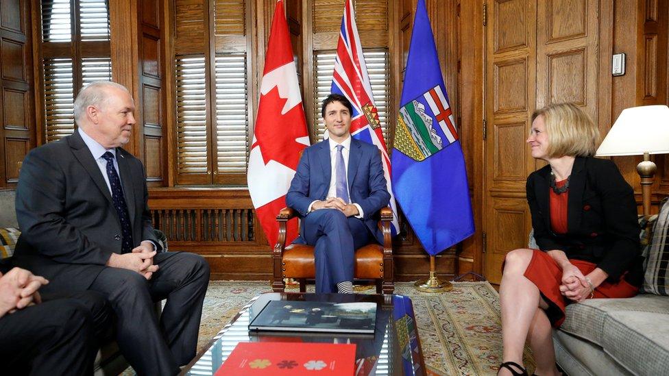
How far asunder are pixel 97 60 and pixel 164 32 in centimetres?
65

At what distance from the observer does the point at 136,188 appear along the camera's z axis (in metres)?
2.11

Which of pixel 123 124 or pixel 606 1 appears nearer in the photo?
pixel 123 124

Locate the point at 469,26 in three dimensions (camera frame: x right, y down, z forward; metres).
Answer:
(1.07, -1.28, 3.69)

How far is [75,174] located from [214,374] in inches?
45.5

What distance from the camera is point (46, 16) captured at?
13.8ft

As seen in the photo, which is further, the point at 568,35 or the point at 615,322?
the point at 568,35

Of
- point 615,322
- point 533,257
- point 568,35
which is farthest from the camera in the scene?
point 568,35

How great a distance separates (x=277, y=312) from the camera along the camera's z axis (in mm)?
1536

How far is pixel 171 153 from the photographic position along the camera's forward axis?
422cm

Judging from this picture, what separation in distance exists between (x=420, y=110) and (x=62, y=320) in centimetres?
273

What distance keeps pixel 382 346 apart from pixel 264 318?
1.31 feet

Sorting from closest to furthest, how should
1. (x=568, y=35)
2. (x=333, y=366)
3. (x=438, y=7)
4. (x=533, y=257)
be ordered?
(x=333, y=366) → (x=533, y=257) → (x=568, y=35) → (x=438, y=7)

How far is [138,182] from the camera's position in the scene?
213cm

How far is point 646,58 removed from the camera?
2.96 metres

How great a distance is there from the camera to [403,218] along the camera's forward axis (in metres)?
3.89

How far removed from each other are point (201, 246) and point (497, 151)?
2.55 meters

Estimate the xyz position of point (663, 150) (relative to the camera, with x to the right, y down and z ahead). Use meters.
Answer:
(1.76, -0.20, 2.49)

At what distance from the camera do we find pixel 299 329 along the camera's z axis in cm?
137

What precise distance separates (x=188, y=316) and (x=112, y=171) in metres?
0.70

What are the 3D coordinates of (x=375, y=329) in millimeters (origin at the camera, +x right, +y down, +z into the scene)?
(126, 428, 1412)

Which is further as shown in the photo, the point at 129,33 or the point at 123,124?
the point at 129,33

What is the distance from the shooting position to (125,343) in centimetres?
162
